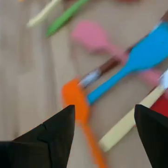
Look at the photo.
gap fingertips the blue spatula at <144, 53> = 4.9 inches
